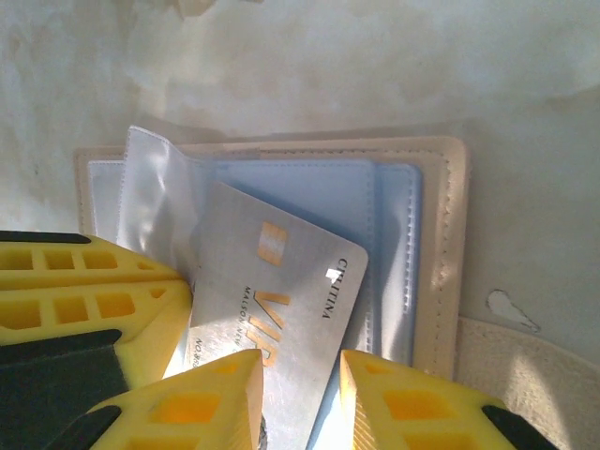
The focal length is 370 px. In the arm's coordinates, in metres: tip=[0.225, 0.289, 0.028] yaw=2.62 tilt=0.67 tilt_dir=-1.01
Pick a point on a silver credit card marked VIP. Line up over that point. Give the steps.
Silver credit card marked VIP: at (273, 282)
Going straight down, the gripper lands at: (321, 353)
Offset right in the picture ≈ -0.016 m
Offset up in the picture ≈ 0.017 m
Picture right, in the arm's axes = (cos(yaw), sin(yaw)) = (cos(2.62), sin(2.62)) = (-0.867, 0.498)
Picture up, in the arm's axes = (-sin(yaw), cos(yaw)) = (-0.498, -0.867)
Move = offset right × picture right + offset up × picture up = -0.016 × (-0.867, 0.498) + 0.017 × (-0.498, -0.867) = (0.005, -0.023) m
Target = tip + move = (0.225, 0.289) + (0.005, -0.023) = (0.230, 0.266) m
Length of the move = √(0.005² + (-0.023)²) = 0.024 m
Lined up already (within 0.02 m)? 0.024 ≥ 0.02, so no
